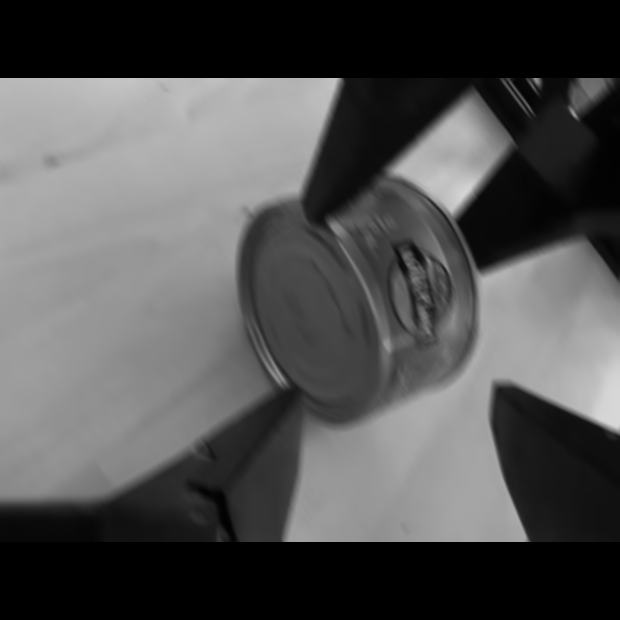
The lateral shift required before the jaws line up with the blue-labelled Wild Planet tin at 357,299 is 0.8 cm to the left.
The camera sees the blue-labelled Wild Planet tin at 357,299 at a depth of 13.3 cm.
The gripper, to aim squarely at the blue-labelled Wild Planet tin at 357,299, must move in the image up.
